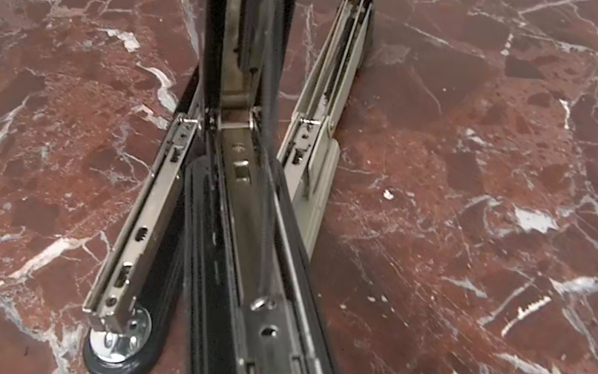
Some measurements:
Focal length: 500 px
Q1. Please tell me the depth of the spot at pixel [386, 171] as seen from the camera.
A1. Roughly 30.1 centimetres.

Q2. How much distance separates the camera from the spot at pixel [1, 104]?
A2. Around 38.1 centimetres.

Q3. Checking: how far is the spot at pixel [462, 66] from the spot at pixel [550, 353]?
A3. It comes to 20.5 centimetres.

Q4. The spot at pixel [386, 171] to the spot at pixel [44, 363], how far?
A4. Roughly 20.5 centimetres in a straight line.

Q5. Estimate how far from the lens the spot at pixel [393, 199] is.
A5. Around 28.7 centimetres.

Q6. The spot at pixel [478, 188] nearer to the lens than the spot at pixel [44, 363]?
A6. No

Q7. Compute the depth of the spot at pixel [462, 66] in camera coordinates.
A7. Roughly 36.3 centimetres from the viewpoint.

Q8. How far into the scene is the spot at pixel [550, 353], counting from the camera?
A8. Approximately 22.4 centimetres.

